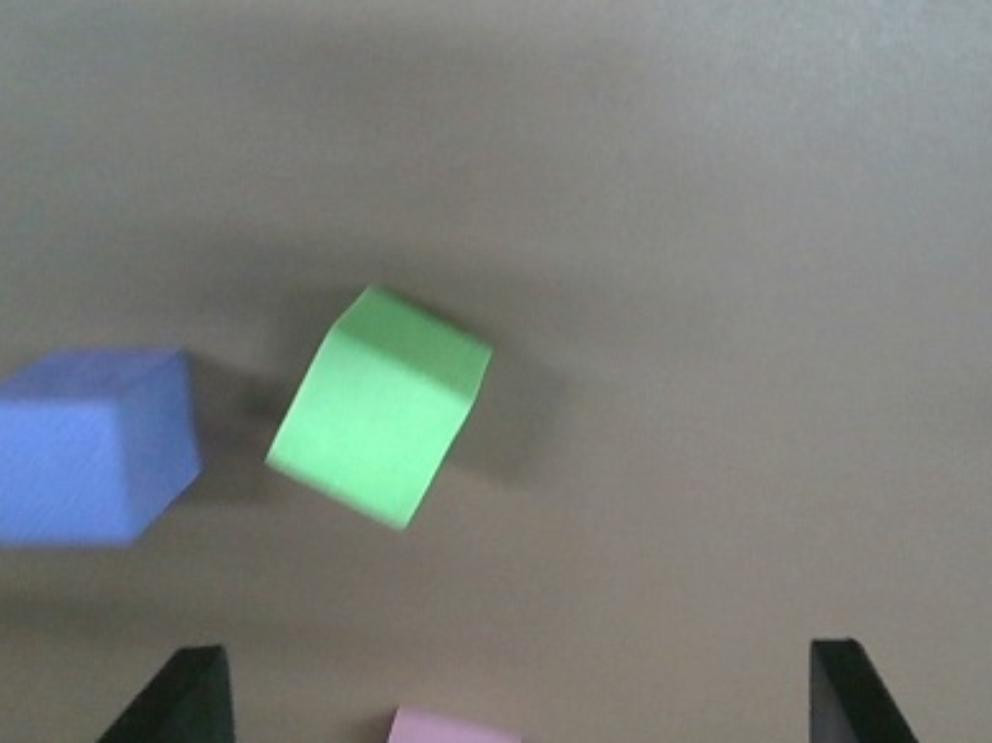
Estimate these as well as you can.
Operator: If the green block near (x=382, y=405) drifted to the left in the image and the purple block near (x=82, y=446) didn't move, would the two get closer horizontally?
Robot: yes
Operator: Which vertical line of a 3x3 composition grid lies farther from the purple block near (x=82, y=446): right or left?
Robot: right
